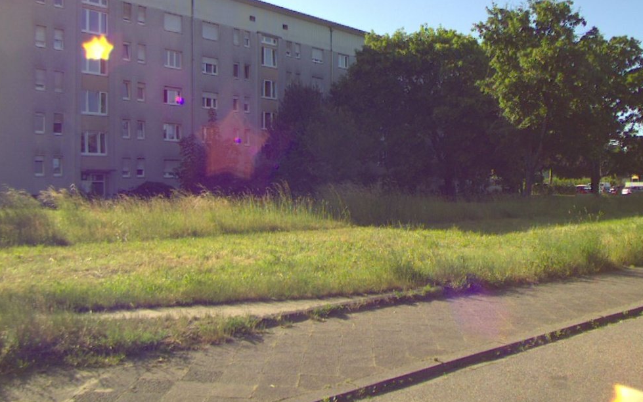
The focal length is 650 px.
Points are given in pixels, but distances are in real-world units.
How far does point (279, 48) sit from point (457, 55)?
651 inches

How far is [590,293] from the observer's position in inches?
350

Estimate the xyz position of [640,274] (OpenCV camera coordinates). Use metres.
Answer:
(5.07, 1.13, 10.64)

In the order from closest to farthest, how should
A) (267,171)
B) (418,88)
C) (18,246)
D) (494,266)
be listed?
(494,266) → (18,246) → (267,171) → (418,88)

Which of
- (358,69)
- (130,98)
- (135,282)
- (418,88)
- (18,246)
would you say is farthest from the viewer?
(418,88)

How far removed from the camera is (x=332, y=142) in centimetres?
3358

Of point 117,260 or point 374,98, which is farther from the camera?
point 374,98

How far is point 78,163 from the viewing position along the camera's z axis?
139 ft

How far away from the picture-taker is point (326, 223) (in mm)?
17984

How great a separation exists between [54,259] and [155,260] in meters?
1.61

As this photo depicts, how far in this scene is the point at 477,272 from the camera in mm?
9257

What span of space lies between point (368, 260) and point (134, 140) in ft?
129

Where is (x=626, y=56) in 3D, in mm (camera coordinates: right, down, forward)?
(29720, -13615, 64288)

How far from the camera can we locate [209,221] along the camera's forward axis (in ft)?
52.4

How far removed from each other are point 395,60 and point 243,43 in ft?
42.9

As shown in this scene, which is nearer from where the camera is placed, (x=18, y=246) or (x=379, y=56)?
(x=18, y=246)

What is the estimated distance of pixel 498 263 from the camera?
977cm

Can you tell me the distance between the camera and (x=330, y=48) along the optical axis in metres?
61.9

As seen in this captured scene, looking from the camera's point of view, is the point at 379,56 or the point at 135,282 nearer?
the point at 135,282

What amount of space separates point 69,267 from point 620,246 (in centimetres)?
966

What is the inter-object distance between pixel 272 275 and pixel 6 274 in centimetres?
343

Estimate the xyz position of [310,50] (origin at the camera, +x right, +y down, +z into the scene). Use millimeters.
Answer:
(-1056, -13341, 59775)

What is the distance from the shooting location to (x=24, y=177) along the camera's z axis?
39.7m
